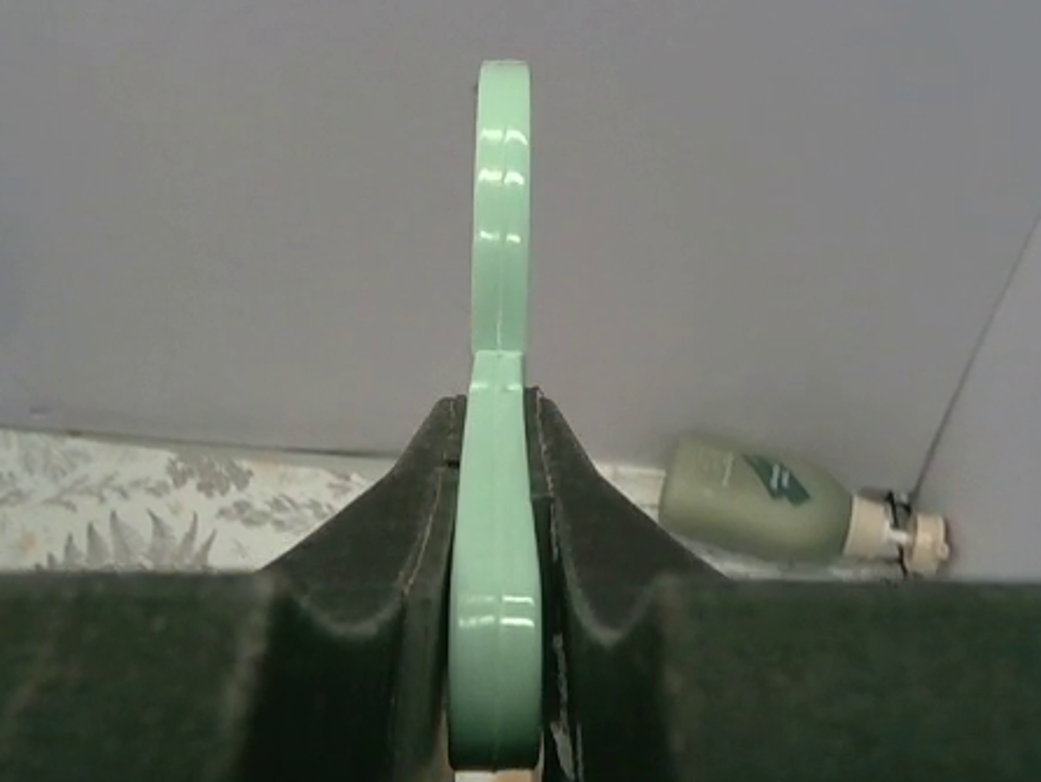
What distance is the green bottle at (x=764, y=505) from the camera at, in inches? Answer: I'd estimate 27.2 inches.
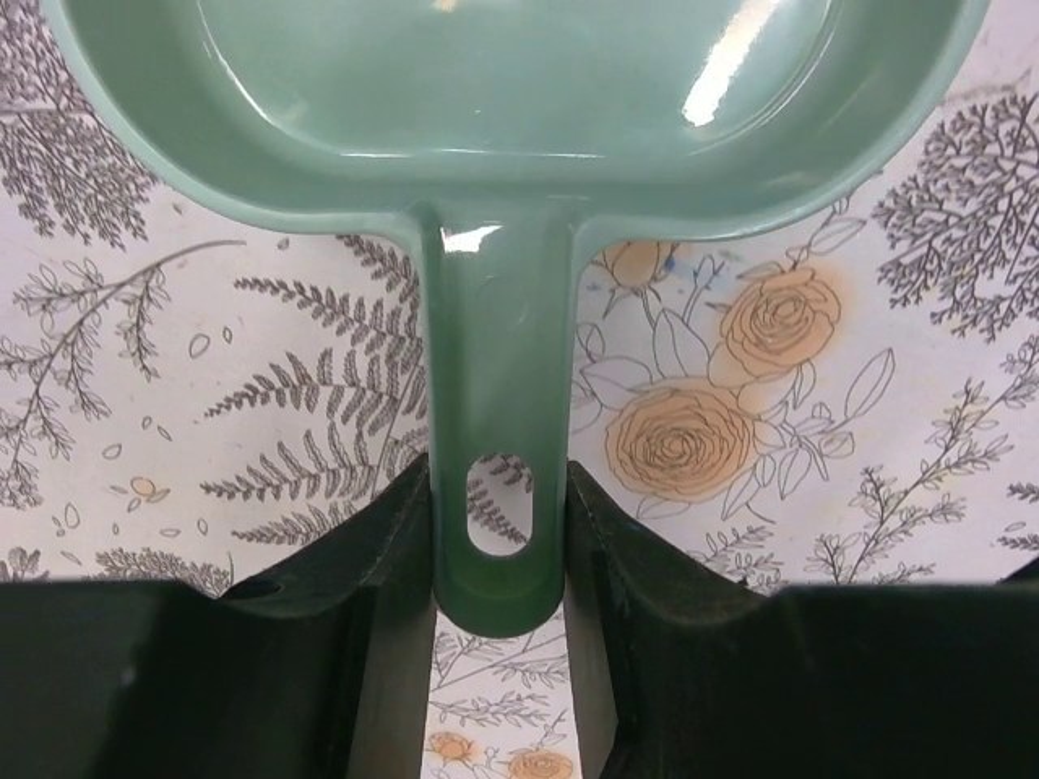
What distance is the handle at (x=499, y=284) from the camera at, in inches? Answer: I'd estimate 4.4 inches.
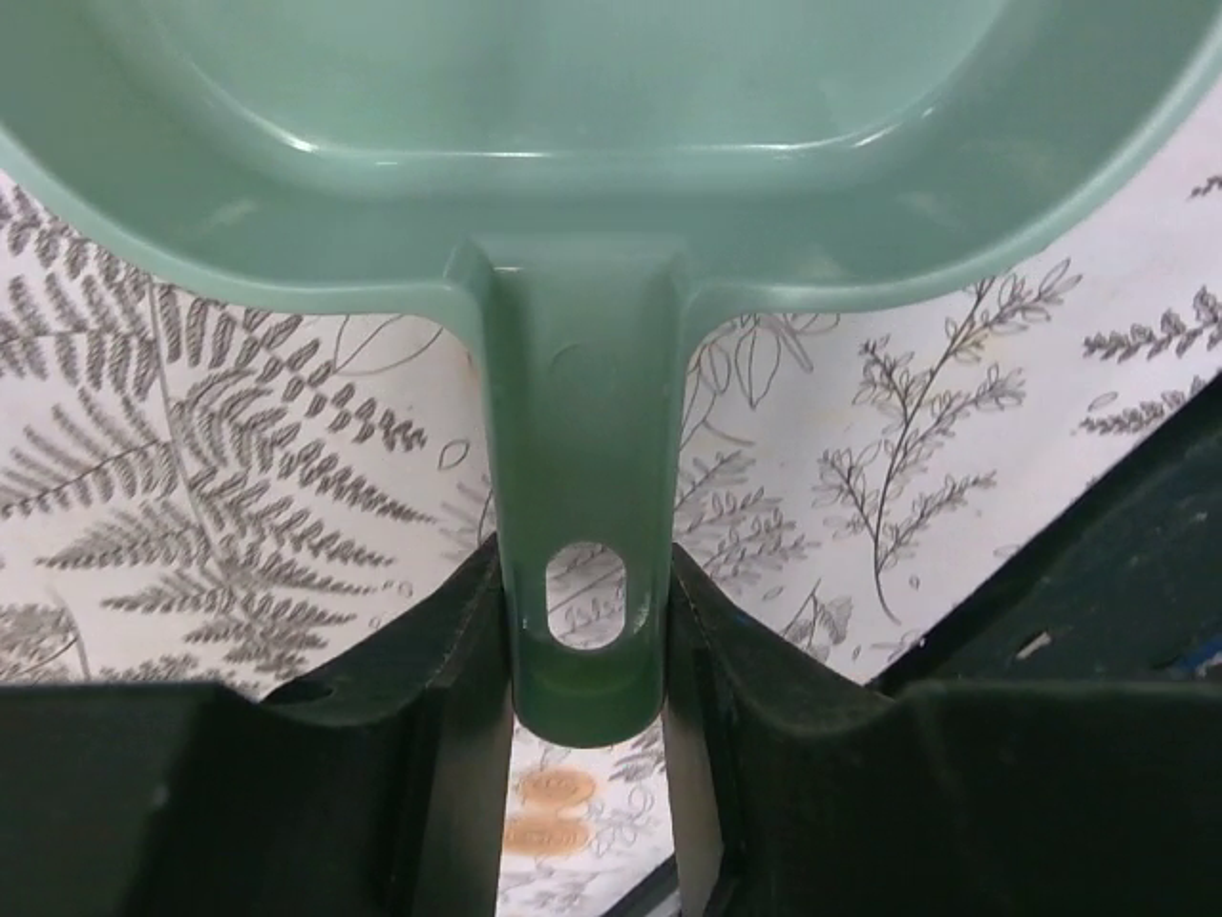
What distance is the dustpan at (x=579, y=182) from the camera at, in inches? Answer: I'd estimate 4.2 inches.
